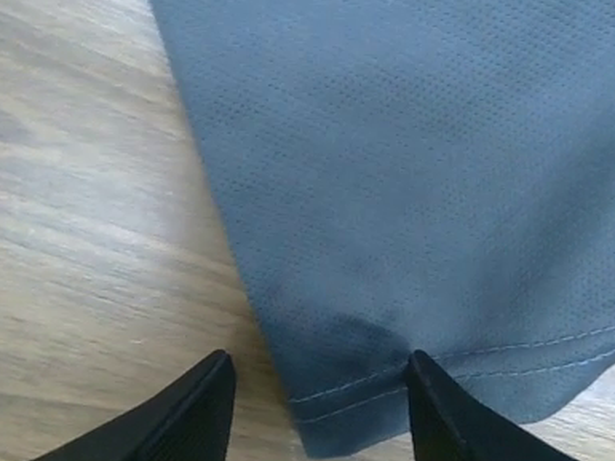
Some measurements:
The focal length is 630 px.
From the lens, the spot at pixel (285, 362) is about 150 millimetres away.
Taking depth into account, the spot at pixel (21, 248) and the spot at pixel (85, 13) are 53 millimetres apart.
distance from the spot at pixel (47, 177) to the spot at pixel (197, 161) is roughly 33 millimetres
